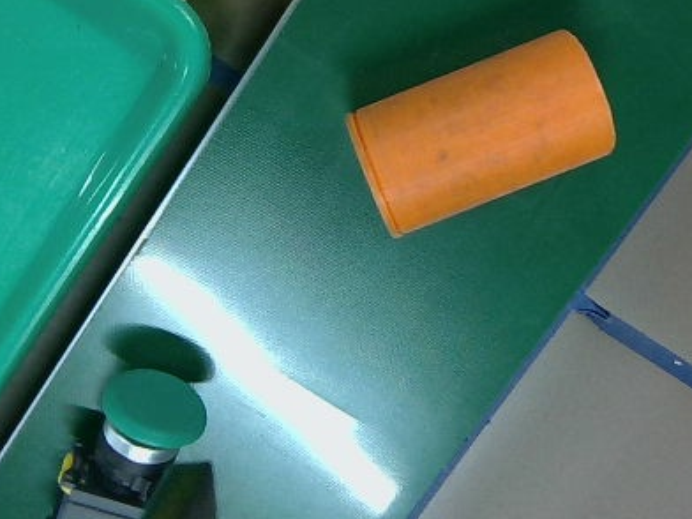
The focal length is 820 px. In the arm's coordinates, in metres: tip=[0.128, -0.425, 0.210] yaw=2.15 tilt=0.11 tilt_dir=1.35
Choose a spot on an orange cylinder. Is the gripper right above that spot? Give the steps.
Orange cylinder: pixel (514, 119)
Where the gripper would land: (401, 260)
Error right in the image ≈ 0.035 m
Error up in the image ≈ 0.056 m
Image right, in the arm's axes = (cos(yaw), sin(yaw)) = (cos(2.15), sin(2.15)) = (-0.547, 0.837)
Image up, in the arm's axes = (-sin(yaw), cos(yaw)) = (-0.837, -0.547)
Move = error right × image right + error up × image up = 0.035 × (-0.547, 0.837) + 0.056 × (-0.837, -0.547) = (-0.066, -0.001) m
Target = tip + move = (0.128, -0.425) + (-0.066, -0.001) = (0.062, -0.426) m
Distance to move = √((-0.066)² + (-0.001)²) = 0.066 m
Lined up (within 0.02 m)? 0.066 ≥ 0.02, so no
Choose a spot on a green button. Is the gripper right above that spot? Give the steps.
Green button: pixel (150, 405)
Where the gripper would land: (401, 260)
Error right in the image ≈ -0.094 m
Error up in the image ≈ -0.049 m
Image right, in the arm's axes = (cos(yaw), sin(yaw)) = (cos(2.15), sin(2.15)) = (-0.547, 0.837)
Image up, in the arm's axes = (-sin(yaw), cos(yaw)) = (-0.837, -0.547)
Move = error right × image right + error up × image up = -0.094 × (-0.547, 0.837) + (-0.049) × (-0.837, -0.547) = (0.092, -0.052) m
Target = tip + move = (0.128, -0.425) + (0.092, -0.052) = (0.220, -0.477) m
Distance to move = √(0.092² + (-0.052)²) = 0.106 m
Lined up (within 0.02 m)? 0.106 ≥ 0.02, so no
